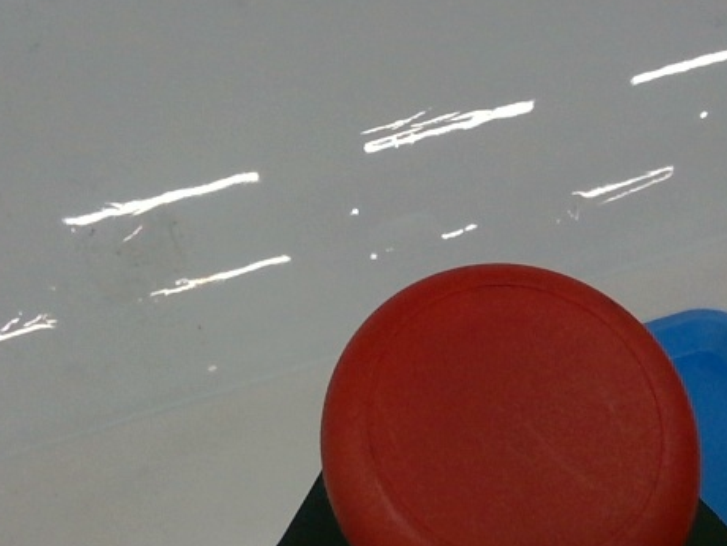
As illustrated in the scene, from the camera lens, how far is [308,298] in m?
0.670

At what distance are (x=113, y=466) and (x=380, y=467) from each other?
0.603 metres

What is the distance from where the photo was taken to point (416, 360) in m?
0.066

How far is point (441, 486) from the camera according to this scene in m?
0.061

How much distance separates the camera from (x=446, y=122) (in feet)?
2.191

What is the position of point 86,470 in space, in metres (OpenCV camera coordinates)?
(-0.251, 0.180, 0.604)

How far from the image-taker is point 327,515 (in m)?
0.071

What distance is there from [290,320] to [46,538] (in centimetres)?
27.6

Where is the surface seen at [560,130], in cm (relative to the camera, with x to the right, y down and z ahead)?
(21.4, -15.6, 68.0)

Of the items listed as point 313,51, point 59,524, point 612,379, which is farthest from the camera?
point 313,51

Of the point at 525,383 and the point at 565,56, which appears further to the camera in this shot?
the point at 565,56

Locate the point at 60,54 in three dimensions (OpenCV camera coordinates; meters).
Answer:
(-0.287, -0.209, 0.632)

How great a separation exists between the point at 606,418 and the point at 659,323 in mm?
534

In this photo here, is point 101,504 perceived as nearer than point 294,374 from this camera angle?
Yes

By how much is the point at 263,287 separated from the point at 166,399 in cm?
14.7

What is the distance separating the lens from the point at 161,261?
656 millimetres

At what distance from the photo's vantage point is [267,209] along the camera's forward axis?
0.660 meters

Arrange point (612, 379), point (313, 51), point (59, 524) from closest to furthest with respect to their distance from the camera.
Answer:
1. point (612, 379)
2. point (59, 524)
3. point (313, 51)

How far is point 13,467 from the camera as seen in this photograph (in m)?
0.634

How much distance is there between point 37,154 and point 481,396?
2.208 ft

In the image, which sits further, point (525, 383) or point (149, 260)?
point (149, 260)

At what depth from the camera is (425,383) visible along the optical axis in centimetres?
6.5

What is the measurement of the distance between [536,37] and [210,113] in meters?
0.349
